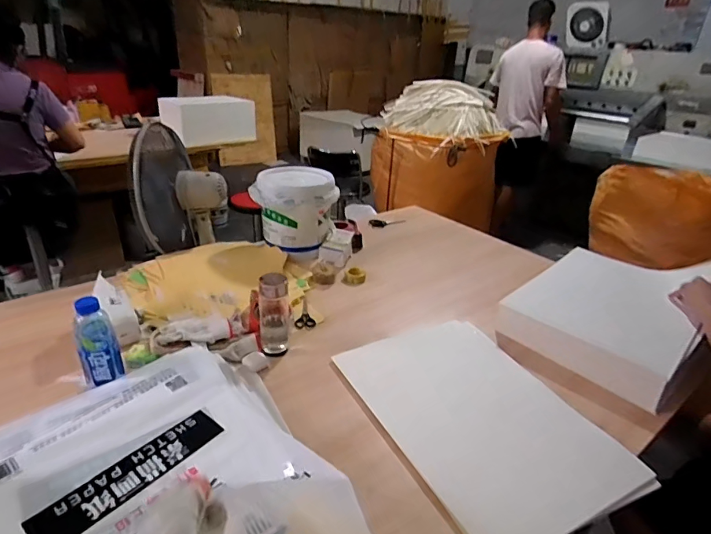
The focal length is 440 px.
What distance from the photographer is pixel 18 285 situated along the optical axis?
2.09 m

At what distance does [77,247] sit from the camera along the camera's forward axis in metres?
2.27

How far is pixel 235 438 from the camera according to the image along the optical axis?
70.5cm

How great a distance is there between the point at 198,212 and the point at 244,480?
3.334 feet

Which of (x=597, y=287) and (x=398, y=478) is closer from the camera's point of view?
(x=398, y=478)

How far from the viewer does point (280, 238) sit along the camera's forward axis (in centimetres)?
137.5

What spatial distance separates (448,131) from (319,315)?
5.143 ft

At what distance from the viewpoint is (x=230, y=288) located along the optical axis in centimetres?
115.5

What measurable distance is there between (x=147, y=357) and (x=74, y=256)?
169.6 cm

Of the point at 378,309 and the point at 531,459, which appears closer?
the point at 531,459

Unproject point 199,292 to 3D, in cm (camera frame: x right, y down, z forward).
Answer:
(-40.8, 6.5, 113.5)

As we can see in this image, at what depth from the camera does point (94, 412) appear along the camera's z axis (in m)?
0.73

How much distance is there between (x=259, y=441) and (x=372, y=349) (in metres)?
0.42

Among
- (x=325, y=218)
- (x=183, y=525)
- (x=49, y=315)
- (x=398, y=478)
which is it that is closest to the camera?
(x=183, y=525)

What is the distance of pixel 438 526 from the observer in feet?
2.19

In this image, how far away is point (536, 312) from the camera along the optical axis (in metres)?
1.55

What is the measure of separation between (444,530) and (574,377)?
488 mm

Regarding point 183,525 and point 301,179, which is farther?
point 301,179

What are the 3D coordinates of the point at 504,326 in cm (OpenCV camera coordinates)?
(36.4, 14.6, 110.4)

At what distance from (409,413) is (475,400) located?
153 mm

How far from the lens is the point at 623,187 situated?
1845 millimetres

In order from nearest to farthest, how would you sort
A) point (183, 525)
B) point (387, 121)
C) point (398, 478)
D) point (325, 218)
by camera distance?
point (183, 525) → point (398, 478) → point (325, 218) → point (387, 121)

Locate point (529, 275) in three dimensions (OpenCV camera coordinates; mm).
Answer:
(582, 28, 1510)
